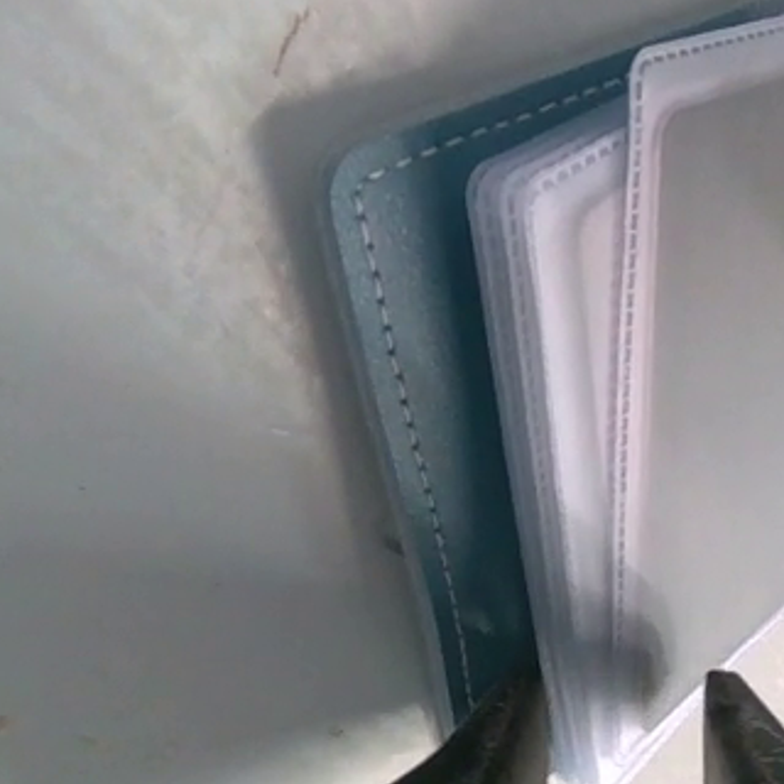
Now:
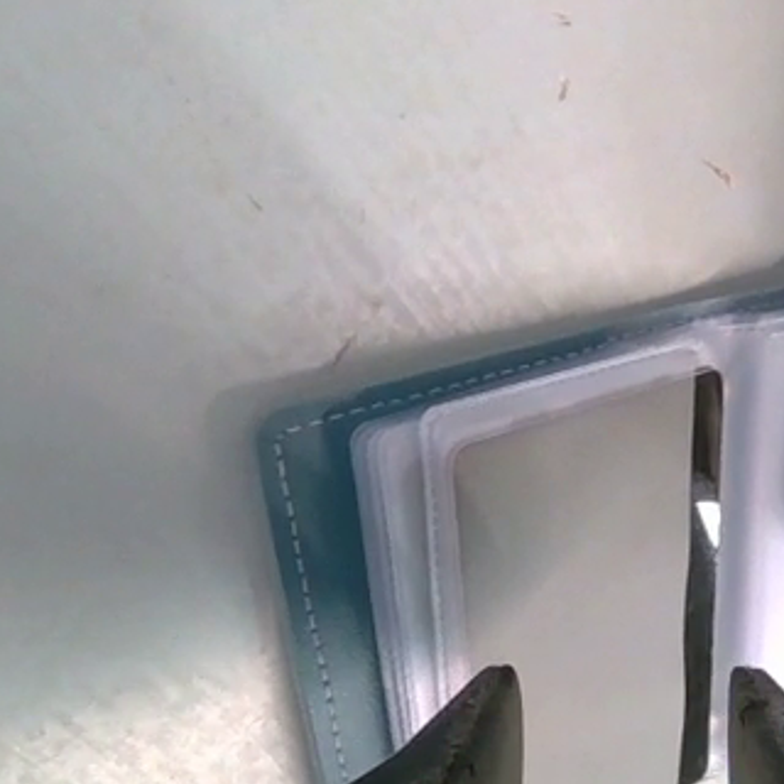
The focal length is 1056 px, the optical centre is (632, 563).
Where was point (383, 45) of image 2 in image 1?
out of view
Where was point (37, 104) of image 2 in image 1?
out of view
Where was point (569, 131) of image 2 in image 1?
out of view
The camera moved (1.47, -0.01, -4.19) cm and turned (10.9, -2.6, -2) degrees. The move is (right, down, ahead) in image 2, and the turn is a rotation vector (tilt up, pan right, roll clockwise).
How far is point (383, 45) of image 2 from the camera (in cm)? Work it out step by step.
In image 1: out of view, so can't triangulate
Estimated depth ≈ 13.1 cm
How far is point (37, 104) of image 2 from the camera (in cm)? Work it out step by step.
In image 1: out of view, so can't triangulate
Estimated depth ≈ 11.0 cm
